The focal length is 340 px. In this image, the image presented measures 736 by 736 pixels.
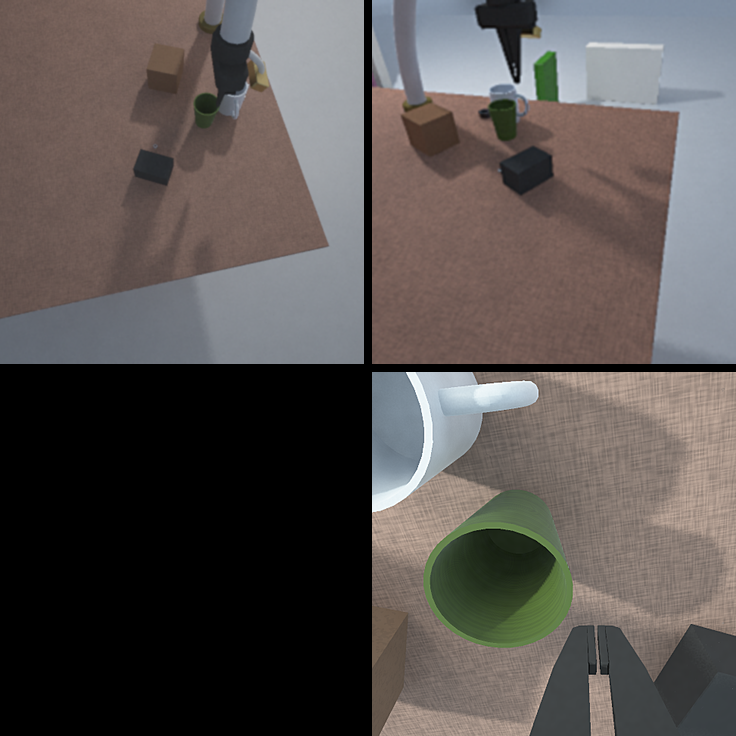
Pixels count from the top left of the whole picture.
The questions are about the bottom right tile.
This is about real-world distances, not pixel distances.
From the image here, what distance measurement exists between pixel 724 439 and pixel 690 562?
89 mm

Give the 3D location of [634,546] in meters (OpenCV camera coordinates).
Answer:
(0.060, -0.005, 0.246)

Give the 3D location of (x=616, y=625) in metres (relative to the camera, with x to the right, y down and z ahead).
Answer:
(0.053, 0.060, 0.279)

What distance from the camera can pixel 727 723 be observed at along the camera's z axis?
0.252 m

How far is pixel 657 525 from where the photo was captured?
0.782 ft

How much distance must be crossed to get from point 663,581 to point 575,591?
0.227 ft

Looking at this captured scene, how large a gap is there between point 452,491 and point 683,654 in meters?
0.221

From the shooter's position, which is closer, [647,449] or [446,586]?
[446,586]

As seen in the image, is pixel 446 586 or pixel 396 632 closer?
pixel 446 586

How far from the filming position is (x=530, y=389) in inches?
5.64

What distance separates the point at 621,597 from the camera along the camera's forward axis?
0.873 feet

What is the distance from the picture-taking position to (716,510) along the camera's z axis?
0.233 meters

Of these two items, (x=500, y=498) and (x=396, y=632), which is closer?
(x=500, y=498)

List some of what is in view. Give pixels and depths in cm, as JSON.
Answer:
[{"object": "mug", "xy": [384, 424], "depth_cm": 20.7}, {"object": "cup", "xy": [501, 574], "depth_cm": 22.2}, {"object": "box", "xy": [717, 690], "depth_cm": 23.6}]

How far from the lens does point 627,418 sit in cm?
20.7

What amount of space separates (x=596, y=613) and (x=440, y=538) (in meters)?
0.134

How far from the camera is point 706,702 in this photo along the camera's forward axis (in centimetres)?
24.2

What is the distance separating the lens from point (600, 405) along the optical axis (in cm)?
20.4
